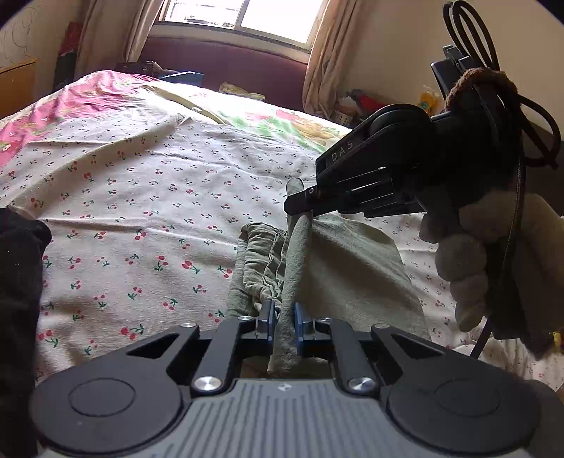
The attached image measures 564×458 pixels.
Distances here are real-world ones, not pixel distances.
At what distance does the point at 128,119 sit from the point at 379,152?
577 millimetres

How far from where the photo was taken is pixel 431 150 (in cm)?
12.0

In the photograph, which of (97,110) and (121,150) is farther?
(97,110)

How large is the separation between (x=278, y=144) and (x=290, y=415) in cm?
61.5

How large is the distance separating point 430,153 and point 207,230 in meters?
0.244

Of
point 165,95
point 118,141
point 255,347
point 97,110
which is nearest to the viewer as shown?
point 255,347

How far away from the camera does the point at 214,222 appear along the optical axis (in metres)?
0.314

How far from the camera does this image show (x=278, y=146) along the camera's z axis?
0.587 m

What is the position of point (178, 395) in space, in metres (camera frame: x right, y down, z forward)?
(-0.025, 0.036, 0.052)

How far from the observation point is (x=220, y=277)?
0.244 metres

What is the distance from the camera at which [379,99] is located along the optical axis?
6.413ft

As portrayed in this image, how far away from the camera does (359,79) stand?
193.0cm

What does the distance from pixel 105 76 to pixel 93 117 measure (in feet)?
2.178

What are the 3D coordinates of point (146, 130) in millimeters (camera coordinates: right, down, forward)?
(-241, -201, 385)

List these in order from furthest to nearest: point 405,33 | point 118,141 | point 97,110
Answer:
1. point 405,33
2. point 97,110
3. point 118,141

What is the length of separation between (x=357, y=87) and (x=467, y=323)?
2.406 meters

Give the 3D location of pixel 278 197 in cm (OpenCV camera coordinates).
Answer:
(-0.8, -7.7, 42.1)

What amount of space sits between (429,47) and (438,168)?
92.04 inches

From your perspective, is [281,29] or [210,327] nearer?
[210,327]

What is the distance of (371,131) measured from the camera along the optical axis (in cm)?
13.0

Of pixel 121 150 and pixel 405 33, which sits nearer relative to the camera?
pixel 121 150

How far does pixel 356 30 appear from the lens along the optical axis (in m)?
1.618

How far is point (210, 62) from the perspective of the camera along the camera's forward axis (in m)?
1.626
